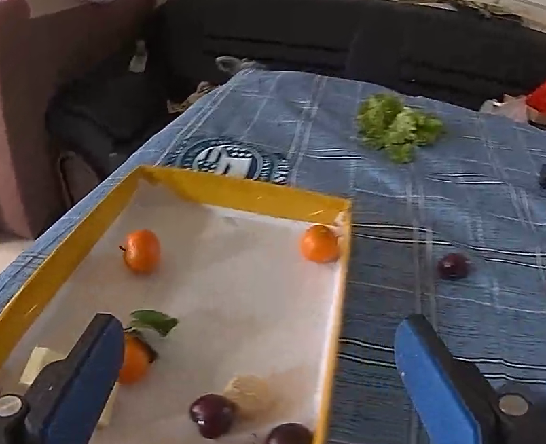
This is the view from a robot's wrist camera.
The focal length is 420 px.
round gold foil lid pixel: no round gold foil lid in view
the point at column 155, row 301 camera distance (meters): 0.325
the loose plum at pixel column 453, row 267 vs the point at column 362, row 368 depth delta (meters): 0.070
